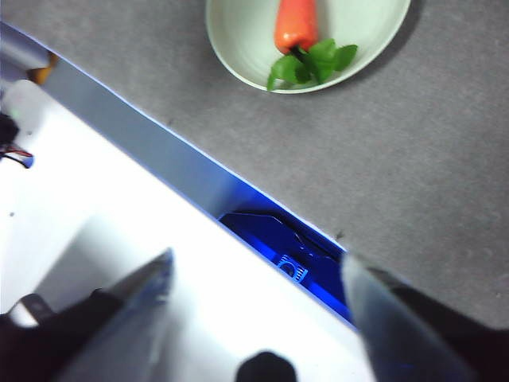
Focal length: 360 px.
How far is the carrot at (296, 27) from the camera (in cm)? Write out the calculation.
Actual size ≈ 3.7 cm
Opposite edges: (276, 27), (316, 27)
Size in pixels = 316 − 276 = 40 px
Distance = focal length × actual size ÷ size in pixels = 360 × 3.7 ÷ 40 = 33.3 cm
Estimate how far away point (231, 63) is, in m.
0.37
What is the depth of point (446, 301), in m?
0.29
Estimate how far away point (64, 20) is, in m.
0.48
